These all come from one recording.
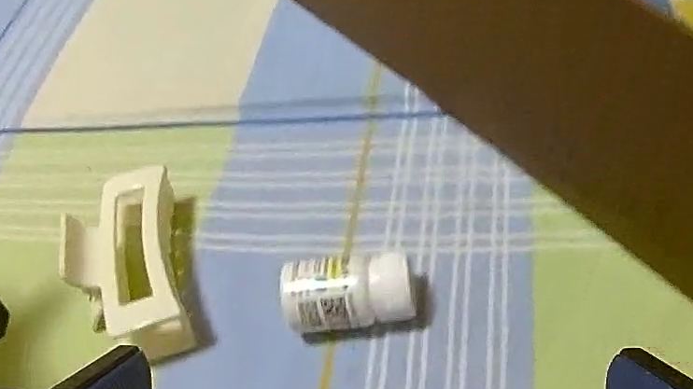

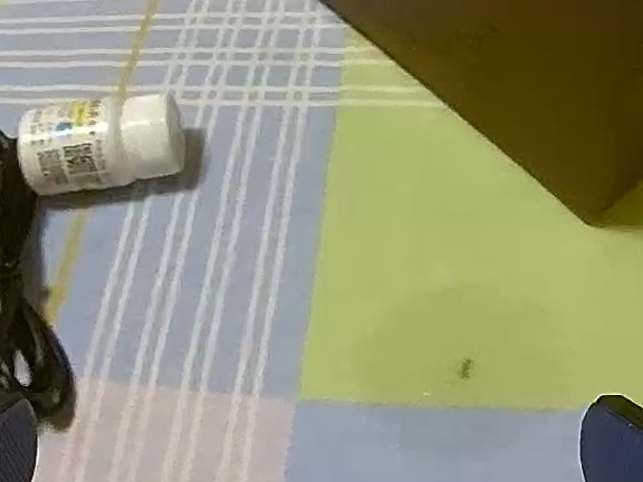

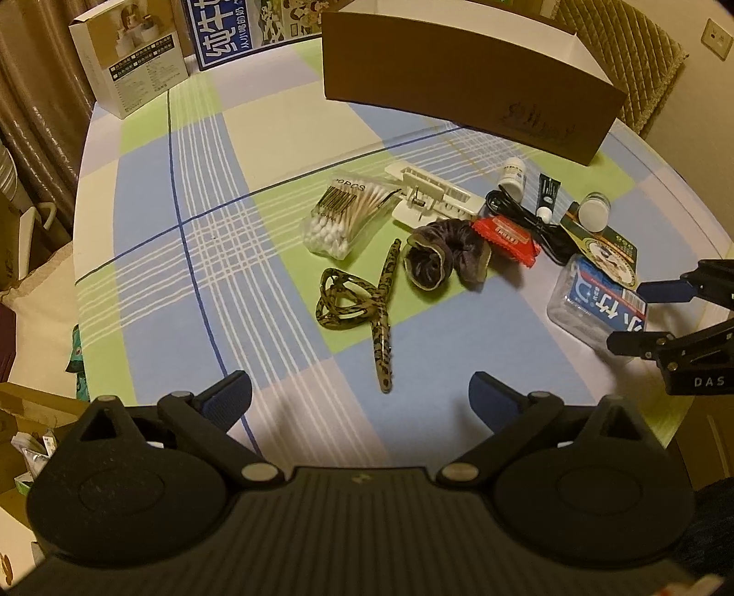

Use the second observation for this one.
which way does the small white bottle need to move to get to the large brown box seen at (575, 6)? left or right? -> right
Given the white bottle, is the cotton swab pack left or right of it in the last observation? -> left
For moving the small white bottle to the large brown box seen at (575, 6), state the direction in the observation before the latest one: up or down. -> up
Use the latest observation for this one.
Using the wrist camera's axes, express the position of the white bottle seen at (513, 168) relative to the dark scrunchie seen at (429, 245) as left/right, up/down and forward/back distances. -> right: 10.1 cm, up: 8.6 cm and forward: 7.0 cm
